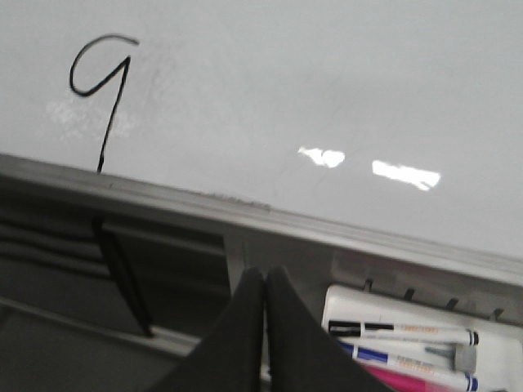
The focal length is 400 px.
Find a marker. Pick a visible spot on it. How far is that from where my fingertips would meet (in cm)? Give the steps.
Where the fingertips would meet: pixel (267, 296), depth ≈ 11.7 cm
Marker: pixel (463, 336), depth ≈ 39.2 cm
Forward = object depth − fingertip depth = 39.2 − 11.7 = 27.5 cm
Right of the fingertips ≈ 19.3 cm
Down from the fingertips ≈ 11.3 cm
Straight-line distance = √(forward² + right² + down²) = √(27.5² + 19.3² + 11.3²) = 35.4 cm
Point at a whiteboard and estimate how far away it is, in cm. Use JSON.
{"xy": [371, 114], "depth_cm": 28.1}
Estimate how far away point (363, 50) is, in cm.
27.7
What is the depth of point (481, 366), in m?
0.383
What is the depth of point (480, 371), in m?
0.380
